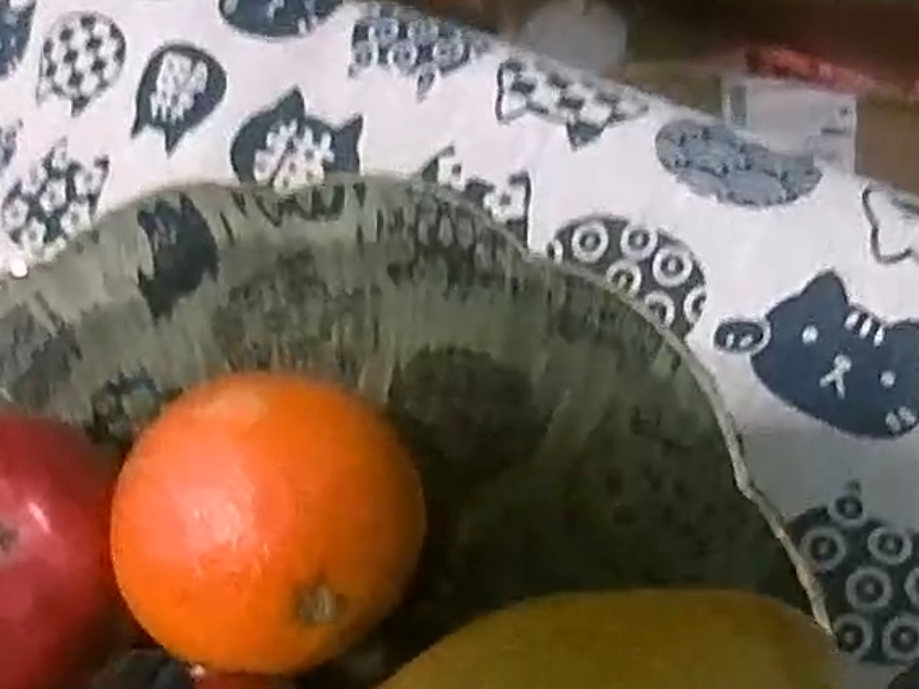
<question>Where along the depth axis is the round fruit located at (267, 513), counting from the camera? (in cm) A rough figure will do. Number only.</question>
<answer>17</answer>
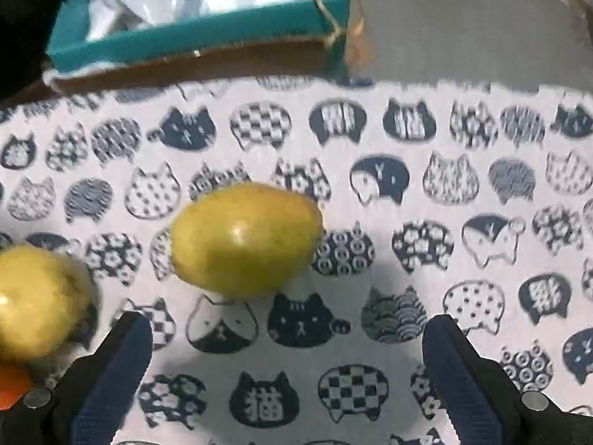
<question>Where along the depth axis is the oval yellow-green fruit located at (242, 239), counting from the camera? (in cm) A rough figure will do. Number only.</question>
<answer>19</answer>
